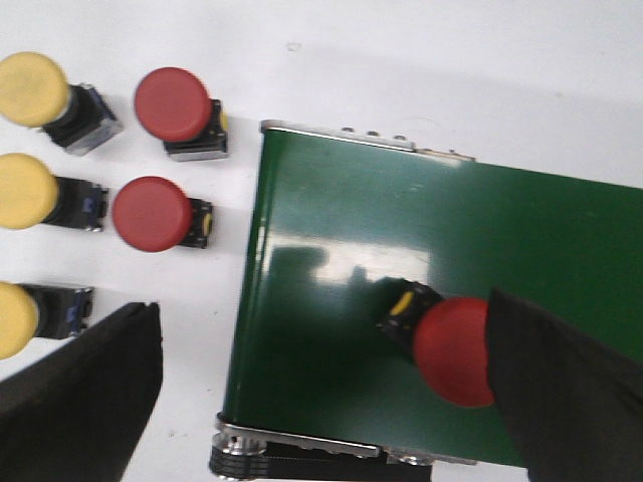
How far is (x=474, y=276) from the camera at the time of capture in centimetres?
25.3

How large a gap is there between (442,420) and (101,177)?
0.806 feet

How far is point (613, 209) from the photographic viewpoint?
0.258 meters

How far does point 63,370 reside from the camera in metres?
0.071

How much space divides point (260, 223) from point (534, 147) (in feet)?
0.646

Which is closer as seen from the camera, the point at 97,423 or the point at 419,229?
the point at 97,423

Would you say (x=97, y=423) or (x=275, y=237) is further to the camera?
(x=275, y=237)

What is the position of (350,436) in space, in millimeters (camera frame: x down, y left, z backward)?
(107, -14, -243)

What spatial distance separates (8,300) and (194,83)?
0.449ft

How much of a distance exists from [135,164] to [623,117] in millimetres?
325

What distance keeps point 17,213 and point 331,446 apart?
189 mm

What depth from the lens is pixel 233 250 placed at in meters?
0.316

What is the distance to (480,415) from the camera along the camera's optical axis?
9.71 inches

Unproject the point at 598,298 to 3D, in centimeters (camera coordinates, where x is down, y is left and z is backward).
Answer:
(4.1, -14.1, -25.4)

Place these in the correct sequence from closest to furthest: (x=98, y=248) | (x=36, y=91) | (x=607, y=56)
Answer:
1. (x=36, y=91)
2. (x=98, y=248)
3. (x=607, y=56)

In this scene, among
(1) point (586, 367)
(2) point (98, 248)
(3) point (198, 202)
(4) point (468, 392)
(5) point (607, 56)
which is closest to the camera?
(1) point (586, 367)

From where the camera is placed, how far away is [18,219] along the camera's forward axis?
0.784 ft

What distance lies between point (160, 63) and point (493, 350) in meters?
0.290

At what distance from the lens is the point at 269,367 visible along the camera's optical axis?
24.5cm

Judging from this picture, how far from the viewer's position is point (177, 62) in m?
0.324

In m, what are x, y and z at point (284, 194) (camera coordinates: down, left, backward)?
(-0.013, 0.019, -0.252)

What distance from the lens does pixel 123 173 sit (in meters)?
0.315

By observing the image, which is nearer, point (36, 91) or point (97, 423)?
point (97, 423)
